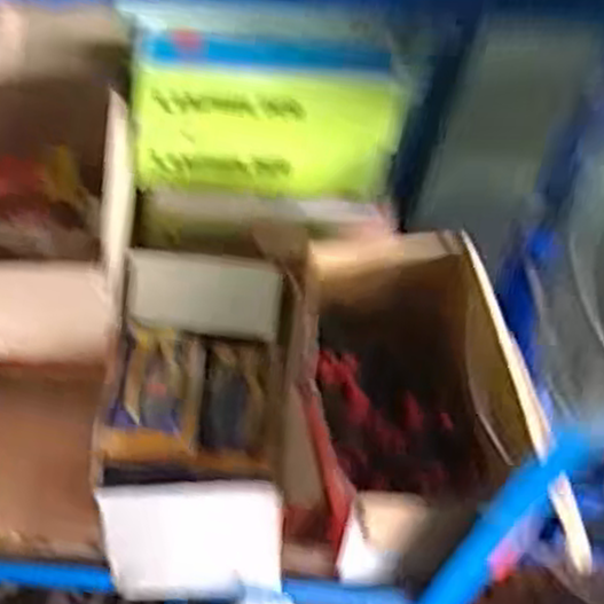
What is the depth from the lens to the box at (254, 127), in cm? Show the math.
Opposite edges: (131, 104), (403, 123)
True size parallel to the image plane ≈ 26.6 cm
Size in pixels = √((403 − 131)² + (123 − 104)²) = 273 px
Focal length ≈ 880 px
Depth = focal length × true size / size in pixels = 880 × 26.6 / 273 = 85.7 cm
